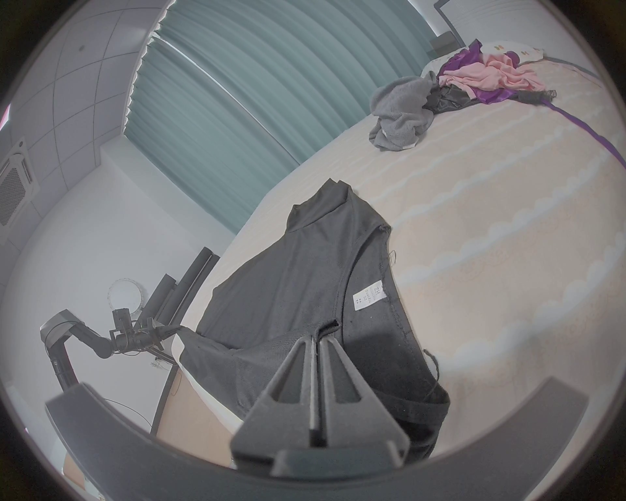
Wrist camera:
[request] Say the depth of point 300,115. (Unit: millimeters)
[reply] 1262 millimeters
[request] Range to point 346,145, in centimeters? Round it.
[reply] 66 centimeters
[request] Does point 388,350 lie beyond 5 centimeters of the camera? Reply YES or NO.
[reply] YES
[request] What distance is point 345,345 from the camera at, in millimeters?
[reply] 133 millimeters
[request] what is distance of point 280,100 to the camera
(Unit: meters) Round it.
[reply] 1.19 meters
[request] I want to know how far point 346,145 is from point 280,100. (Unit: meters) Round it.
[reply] 1.11 meters
